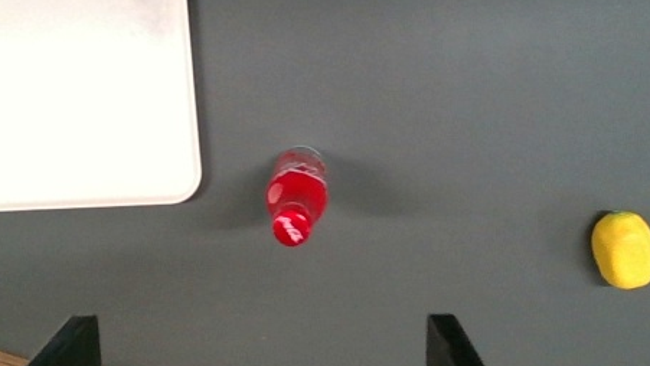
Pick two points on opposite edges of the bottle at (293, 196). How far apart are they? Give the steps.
Real size: about 5.1 cm
Edge pixels: (265, 196), (327, 196)
Apparent size = 327 - 265 = 62 px
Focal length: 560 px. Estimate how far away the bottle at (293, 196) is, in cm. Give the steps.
Depth = focal length * real size / apparent size = 560 * 5.1 / 62 = 46.1 cm
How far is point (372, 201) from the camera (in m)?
0.577
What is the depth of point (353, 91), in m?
0.560
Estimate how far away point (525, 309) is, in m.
0.592
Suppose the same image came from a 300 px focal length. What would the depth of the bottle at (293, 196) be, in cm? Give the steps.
Depth = focal length * real size / apparent size = 300 * 5.1 / 62 = 24.7 cm
